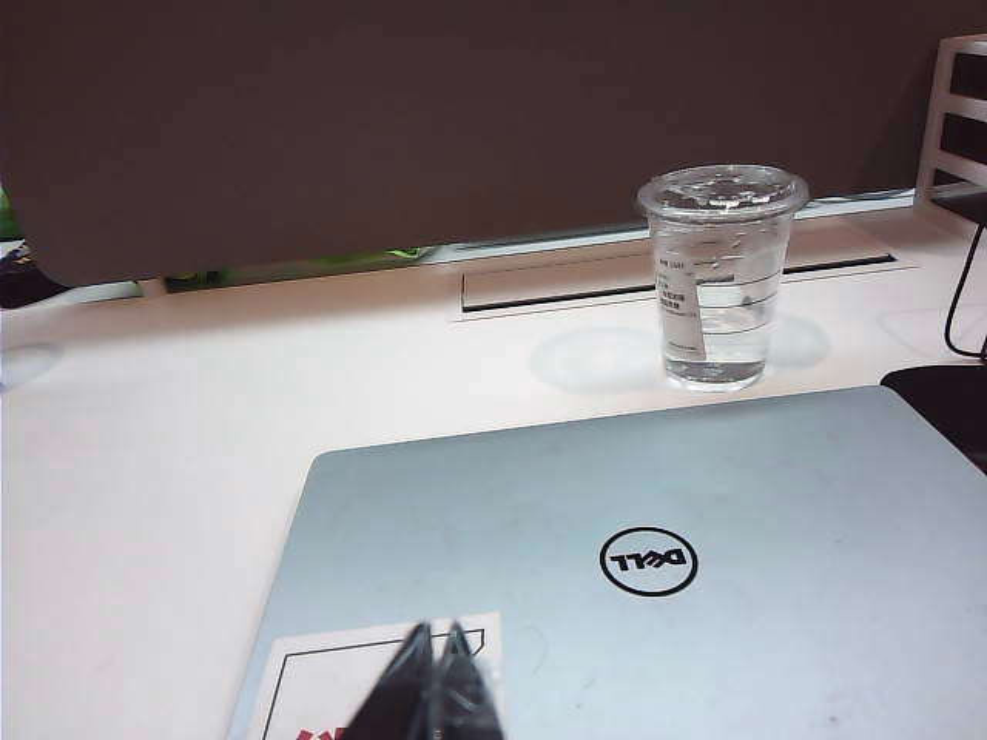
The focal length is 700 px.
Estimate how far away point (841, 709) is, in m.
0.224
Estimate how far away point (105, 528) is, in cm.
38.5
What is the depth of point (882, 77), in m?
0.644
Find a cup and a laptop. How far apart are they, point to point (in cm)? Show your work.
Cup: pixel (722, 278), depth ≈ 39.6 cm
Laptop: pixel (693, 509), depth ≈ 31.5 cm
Gap in the image plane ≈ 12.1 cm
Depth gap = 39.6 − 31.5 = 8.1 cm
Straight-line distance = √(gap in the image plane² + depth gap²) = √(12.1² + 8.1²) = 14.6 cm
